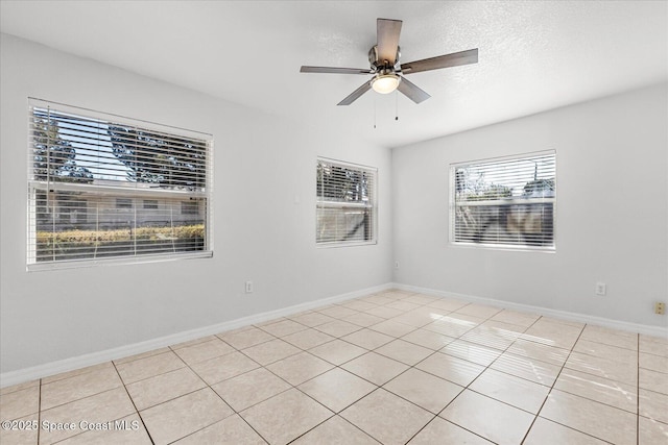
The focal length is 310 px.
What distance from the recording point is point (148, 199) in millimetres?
2812

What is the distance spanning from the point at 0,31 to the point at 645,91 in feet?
17.8

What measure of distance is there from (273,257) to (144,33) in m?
2.35

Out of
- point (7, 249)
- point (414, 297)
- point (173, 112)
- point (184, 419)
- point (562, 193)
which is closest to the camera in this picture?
point (184, 419)

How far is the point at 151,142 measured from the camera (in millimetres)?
2820

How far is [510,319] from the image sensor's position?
11.6 feet

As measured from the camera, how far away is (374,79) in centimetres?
220

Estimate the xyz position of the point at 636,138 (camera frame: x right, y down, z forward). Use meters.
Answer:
(3.04, -0.85, 3.10)

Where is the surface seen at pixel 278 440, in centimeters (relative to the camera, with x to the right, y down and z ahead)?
(-29, 113, 160)

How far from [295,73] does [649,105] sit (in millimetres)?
3446

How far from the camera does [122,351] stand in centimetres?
256

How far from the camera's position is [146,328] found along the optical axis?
2.70m

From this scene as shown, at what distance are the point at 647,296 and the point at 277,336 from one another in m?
3.68

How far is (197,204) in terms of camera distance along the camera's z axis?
312 centimetres

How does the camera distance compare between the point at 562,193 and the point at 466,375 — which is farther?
the point at 562,193

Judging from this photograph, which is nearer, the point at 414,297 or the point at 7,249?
the point at 7,249

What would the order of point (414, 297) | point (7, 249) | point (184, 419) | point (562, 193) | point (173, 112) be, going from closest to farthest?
point (184, 419), point (7, 249), point (173, 112), point (562, 193), point (414, 297)

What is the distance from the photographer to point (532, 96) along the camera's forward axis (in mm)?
3166

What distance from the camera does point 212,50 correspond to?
2.34 m

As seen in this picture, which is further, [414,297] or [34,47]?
[414,297]

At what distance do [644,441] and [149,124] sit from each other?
3990mm

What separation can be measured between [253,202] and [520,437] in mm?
2935

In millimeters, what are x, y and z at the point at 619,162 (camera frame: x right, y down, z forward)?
(2950, -625, 3189)
